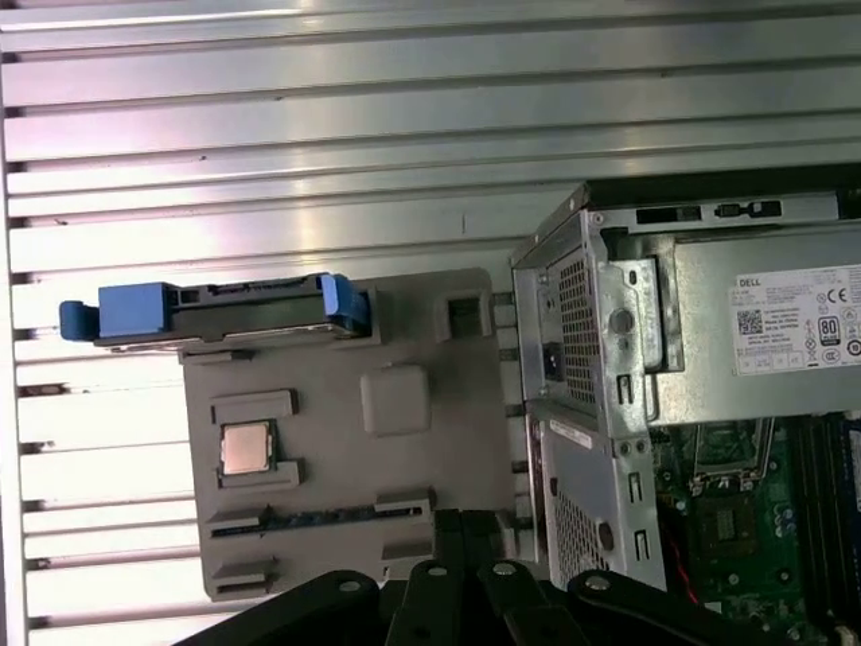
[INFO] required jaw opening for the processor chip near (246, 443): 34 millimeters
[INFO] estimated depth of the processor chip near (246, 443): 355 millimeters
